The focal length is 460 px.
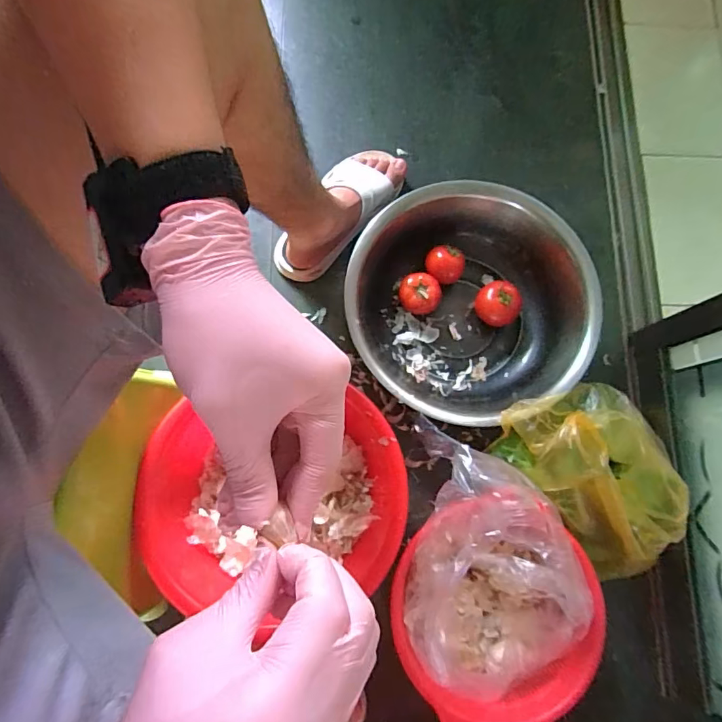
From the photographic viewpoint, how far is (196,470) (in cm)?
68.2

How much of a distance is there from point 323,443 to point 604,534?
60.5 cm

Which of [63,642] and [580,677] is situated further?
[580,677]

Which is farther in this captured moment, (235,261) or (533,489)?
(533,489)

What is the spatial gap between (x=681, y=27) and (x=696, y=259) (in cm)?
50.6

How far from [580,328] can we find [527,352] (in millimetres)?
87

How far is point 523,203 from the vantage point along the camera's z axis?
73.9 cm

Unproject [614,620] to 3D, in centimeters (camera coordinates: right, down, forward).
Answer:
(42.4, 43.5, 77.4)

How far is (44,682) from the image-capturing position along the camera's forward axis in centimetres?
32.6

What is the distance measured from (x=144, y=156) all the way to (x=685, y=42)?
4.212 ft

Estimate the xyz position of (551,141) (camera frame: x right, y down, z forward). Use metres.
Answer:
(0.344, -0.395, 0.833)

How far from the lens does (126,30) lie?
19.6 cm

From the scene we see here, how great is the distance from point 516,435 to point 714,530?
0.29 m

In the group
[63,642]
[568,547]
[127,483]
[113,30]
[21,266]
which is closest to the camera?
[113,30]

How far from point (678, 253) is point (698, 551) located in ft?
2.40

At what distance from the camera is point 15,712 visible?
0.994ft

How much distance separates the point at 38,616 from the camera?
34.2 centimetres

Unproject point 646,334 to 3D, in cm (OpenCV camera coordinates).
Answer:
(45.3, -4.2, 73.2)

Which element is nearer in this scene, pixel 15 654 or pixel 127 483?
pixel 15 654

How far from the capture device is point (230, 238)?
21.2cm

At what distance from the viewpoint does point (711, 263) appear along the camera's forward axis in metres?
1.07

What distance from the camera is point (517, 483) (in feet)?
1.97

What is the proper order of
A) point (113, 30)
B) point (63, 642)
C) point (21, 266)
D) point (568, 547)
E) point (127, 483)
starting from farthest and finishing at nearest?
point (127, 483) > point (568, 547) > point (63, 642) > point (21, 266) > point (113, 30)
